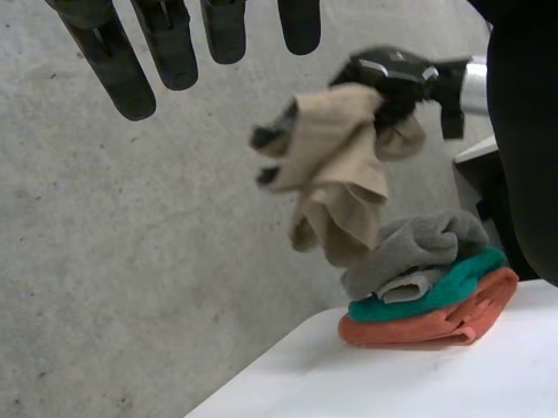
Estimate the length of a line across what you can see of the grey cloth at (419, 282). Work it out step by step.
Real size ≈ 9.6 cm
Opposite edges: (379, 299), (445, 272)
Size in pixels = sqrt((445 - 379)^2 + (299 - 272)^2) = 71 px
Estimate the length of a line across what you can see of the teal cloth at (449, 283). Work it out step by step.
Real size ≈ 23.5 cm
Opposite edges: (356, 321), (504, 262)
Size in pixels = sqrt((504 - 356)^2 + (321 - 262)^2) = 159 px
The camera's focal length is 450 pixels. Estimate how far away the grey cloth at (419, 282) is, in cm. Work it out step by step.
Depth = focal length * real size / size in pixels = 450 * 9.6 / 71 = 60.8 cm
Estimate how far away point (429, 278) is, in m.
0.575
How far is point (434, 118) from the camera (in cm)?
163.9
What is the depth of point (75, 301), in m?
0.630
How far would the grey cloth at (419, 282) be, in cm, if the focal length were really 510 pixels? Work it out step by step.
Depth = focal length * real size / size in pixels = 510 * 9.6 / 71 = 69.0 cm
